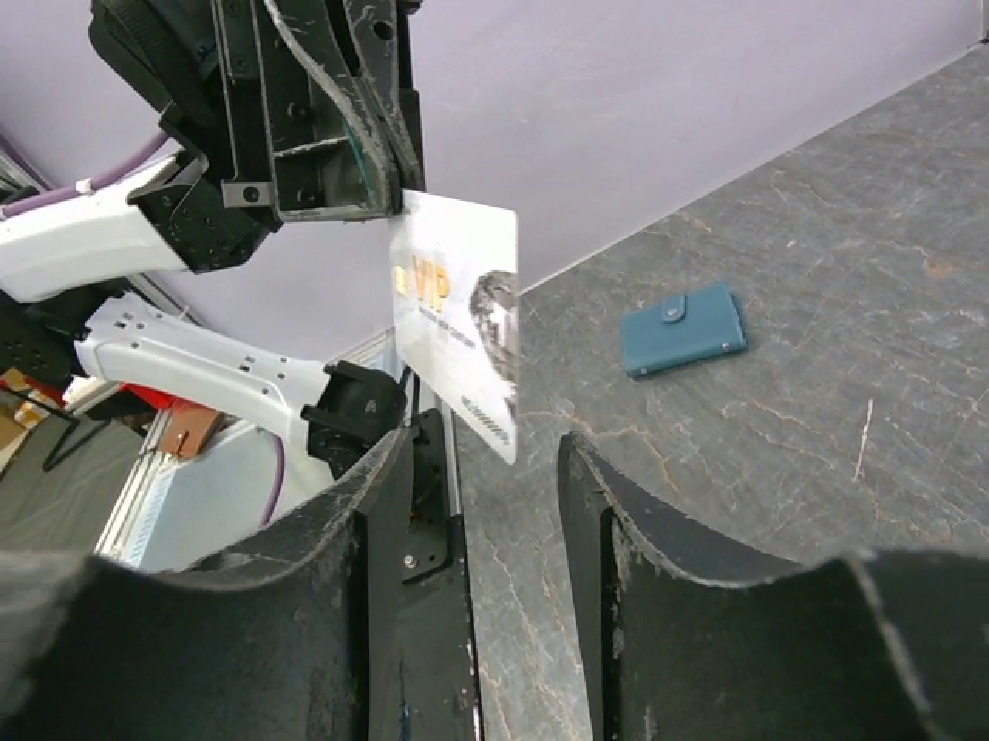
Need depth of the white credit card from the camera. No need to be exact. Tell me briefly.
Roughly 142 millimetres.
Quick check: the teal pouch wider than 50 millimetres? (Y/N)
Y
Quick one: depth of the teal pouch? No need to be exact. Tell me briefly.
Around 536 millimetres.
